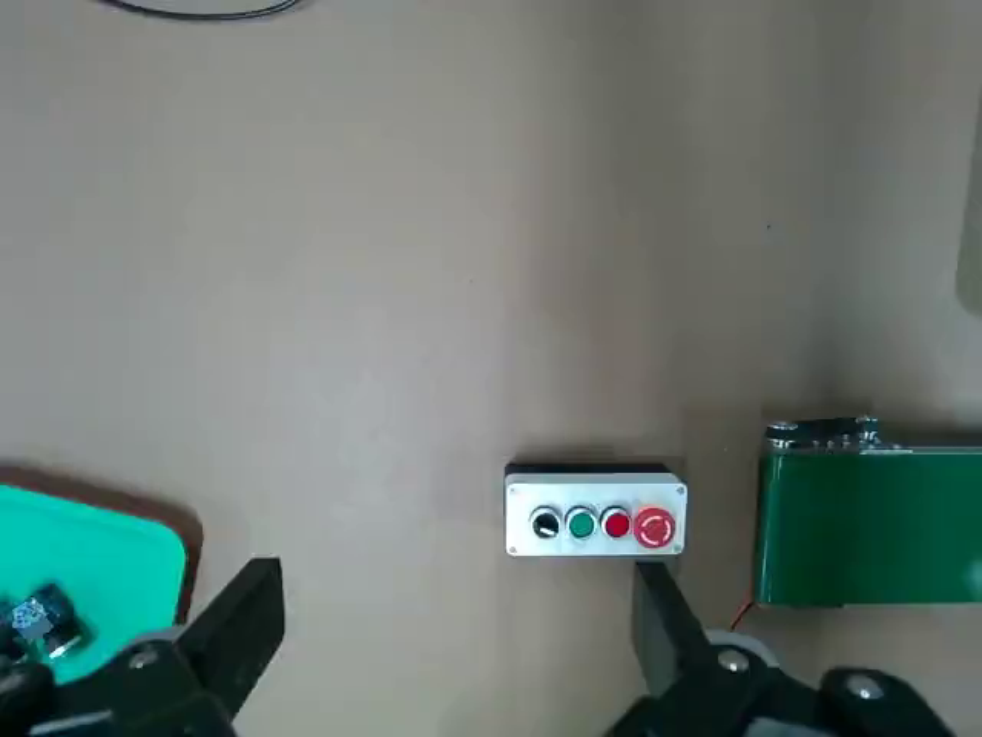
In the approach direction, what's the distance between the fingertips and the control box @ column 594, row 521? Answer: About 38.5 cm
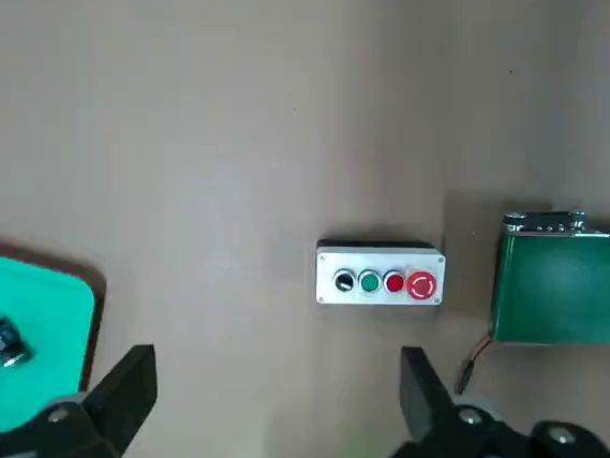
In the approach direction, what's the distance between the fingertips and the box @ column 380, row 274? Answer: About 39.3 cm
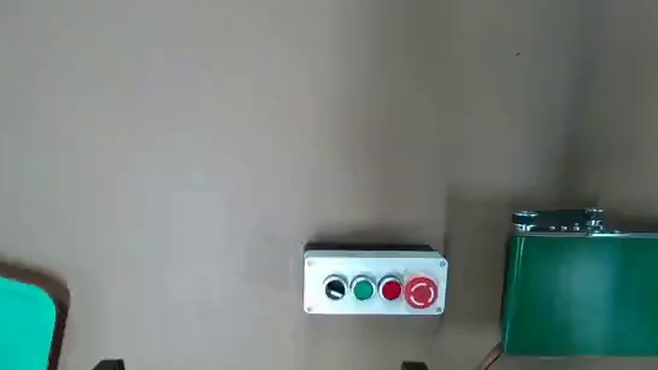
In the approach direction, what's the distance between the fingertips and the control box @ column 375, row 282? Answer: About 39.5 cm
